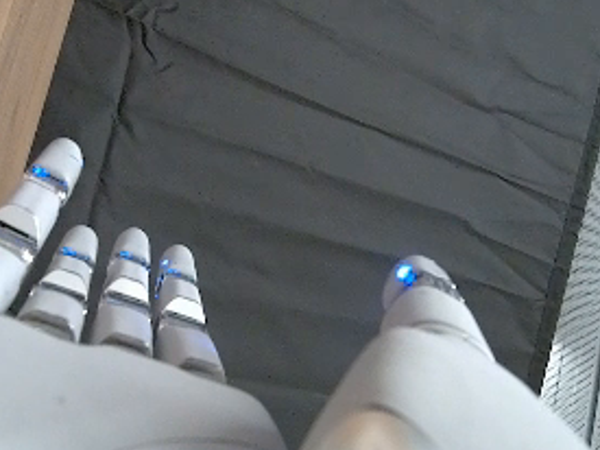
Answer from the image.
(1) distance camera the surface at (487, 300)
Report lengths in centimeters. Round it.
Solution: 85 centimeters.
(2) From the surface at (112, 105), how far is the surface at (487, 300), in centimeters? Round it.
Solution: 65 centimeters.
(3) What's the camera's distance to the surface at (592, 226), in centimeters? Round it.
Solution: 181 centimeters.
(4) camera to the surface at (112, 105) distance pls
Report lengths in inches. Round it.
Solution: 23 inches.
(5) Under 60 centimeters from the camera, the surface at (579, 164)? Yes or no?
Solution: No.
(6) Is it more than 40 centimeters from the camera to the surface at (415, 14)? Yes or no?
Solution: Yes.
